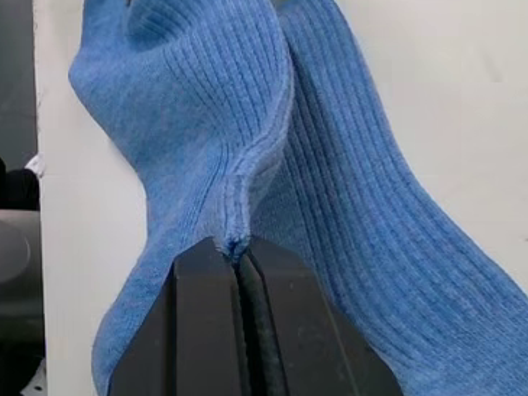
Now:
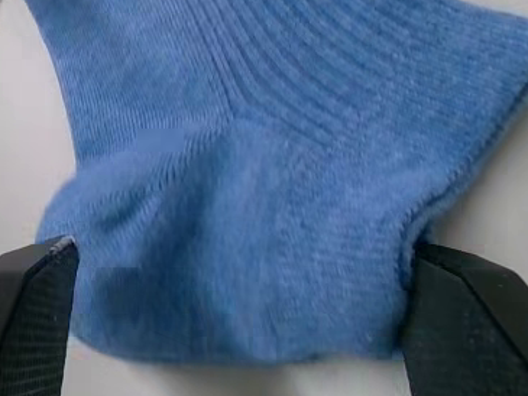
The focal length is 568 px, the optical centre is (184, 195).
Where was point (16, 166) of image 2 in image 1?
[105, 273]
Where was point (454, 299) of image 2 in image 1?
on the gripper
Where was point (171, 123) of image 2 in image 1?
hidden
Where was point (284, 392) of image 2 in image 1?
out of view
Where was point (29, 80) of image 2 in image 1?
[137, 201]
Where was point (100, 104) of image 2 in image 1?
hidden
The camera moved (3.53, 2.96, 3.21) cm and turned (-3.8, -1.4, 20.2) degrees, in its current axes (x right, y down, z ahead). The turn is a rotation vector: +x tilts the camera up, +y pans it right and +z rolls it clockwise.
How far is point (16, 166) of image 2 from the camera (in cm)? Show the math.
In image 1: (105, 273)
Lens distortion: small
Without the rotation = (105, 273) rotated by (3.8, 1.4, -20.2) degrees = (144, 255)
Disparity in x = 144 − 16 = 128 px
Pixels from centre = 144 − 184 = -40 px
Depth = (focal length × move right − pixels from centre × move ahead) / disparity = (568 × 3.53 − (-40) × 3.21) / 128 = (2005.04 − (-128.4)) / 128 = 2133.44 / 128 = 16.7 cm
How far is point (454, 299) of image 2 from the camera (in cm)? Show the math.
In image 1: it moves with the camera, so can't triangulate
Depth ≈ 7.8 cm
